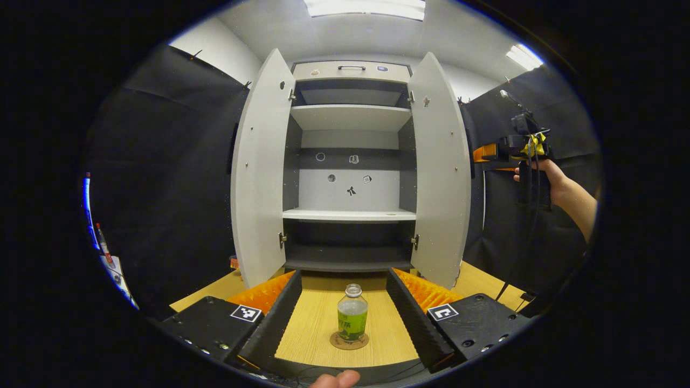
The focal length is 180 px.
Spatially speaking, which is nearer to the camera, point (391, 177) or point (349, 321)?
point (349, 321)

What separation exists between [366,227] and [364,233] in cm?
3.6

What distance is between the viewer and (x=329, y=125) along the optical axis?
72.0cm

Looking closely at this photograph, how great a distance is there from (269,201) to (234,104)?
1.076 meters

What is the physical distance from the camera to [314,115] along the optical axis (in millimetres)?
618

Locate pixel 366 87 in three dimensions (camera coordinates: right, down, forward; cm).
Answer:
(9.5, -52.3, 58.5)

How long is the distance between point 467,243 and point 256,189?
53.41 inches

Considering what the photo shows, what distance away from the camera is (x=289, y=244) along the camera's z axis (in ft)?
1.982

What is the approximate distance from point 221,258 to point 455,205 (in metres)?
1.223

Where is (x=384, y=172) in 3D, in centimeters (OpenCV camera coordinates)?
(18.6, -12.6, 78.4)

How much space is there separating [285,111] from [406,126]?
476 mm

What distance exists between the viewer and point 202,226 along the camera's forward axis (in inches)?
28.57

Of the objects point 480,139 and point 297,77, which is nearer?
point 297,77

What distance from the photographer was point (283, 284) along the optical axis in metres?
0.118

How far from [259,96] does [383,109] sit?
0.431 metres

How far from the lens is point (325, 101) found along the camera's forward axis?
71.7 cm

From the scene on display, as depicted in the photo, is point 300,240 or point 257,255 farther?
point 300,240

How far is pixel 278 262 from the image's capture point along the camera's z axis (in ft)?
1.553

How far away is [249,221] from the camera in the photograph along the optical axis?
329 mm

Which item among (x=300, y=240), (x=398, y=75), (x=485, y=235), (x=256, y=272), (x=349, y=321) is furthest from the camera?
(x=485, y=235)

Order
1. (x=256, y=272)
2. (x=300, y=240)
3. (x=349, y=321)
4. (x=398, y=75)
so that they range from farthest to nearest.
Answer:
(x=300, y=240), (x=398, y=75), (x=256, y=272), (x=349, y=321)

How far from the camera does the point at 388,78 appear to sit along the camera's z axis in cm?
51.4

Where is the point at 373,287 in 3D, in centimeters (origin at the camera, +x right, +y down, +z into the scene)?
(11.4, 39.9, 57.4)
